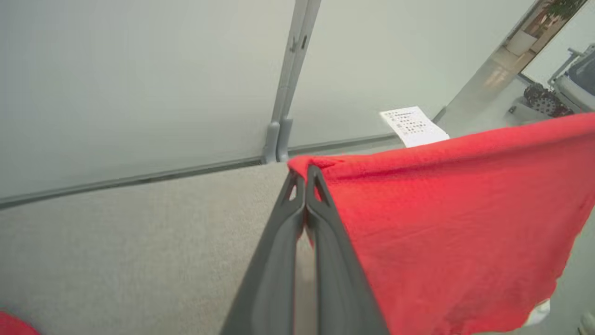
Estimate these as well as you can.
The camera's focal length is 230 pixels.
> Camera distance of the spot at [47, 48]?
Approximately 34.7 cm.
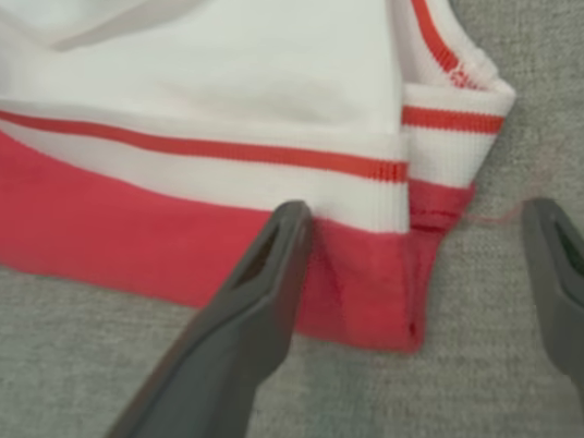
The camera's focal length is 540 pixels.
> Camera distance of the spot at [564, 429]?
Approximately 7.9 cm.
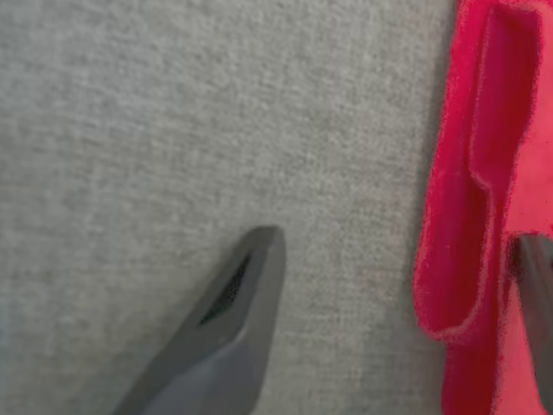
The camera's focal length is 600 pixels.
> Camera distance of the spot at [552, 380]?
Approximately 7.7 cm.
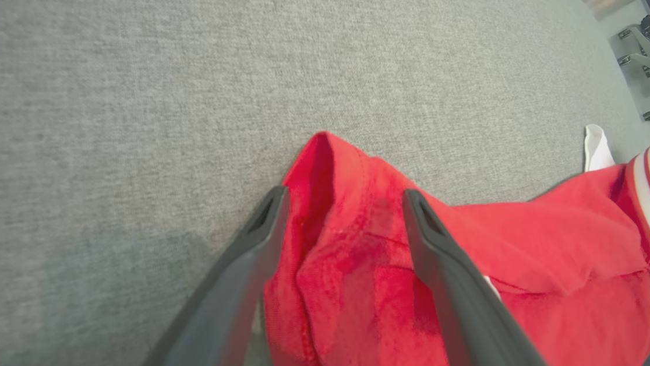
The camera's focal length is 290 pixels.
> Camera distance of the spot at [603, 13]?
Approximately 157.6 cm.
